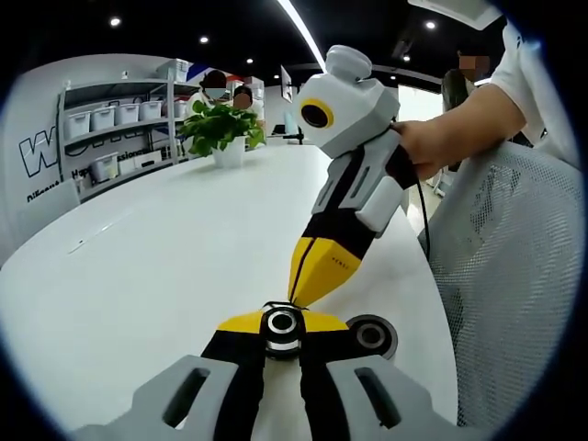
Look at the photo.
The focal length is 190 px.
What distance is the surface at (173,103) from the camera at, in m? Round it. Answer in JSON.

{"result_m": 1.76}

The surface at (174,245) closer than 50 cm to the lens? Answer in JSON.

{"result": true}

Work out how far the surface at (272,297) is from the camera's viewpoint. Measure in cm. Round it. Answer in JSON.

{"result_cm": 16}

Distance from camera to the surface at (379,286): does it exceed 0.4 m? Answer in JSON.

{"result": false}

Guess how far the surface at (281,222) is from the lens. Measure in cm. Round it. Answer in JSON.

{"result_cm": 29}

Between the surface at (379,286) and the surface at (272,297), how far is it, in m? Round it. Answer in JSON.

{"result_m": 0.10}

